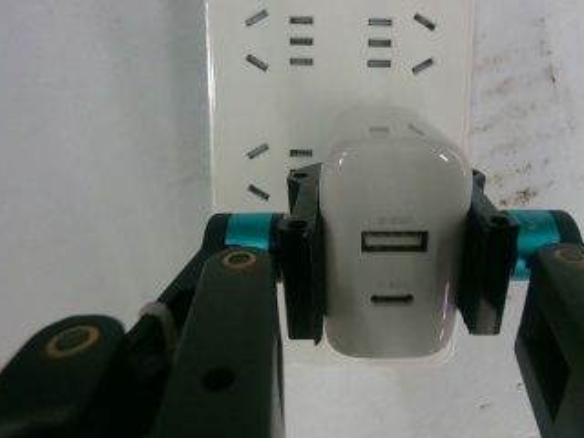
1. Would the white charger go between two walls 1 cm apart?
No.
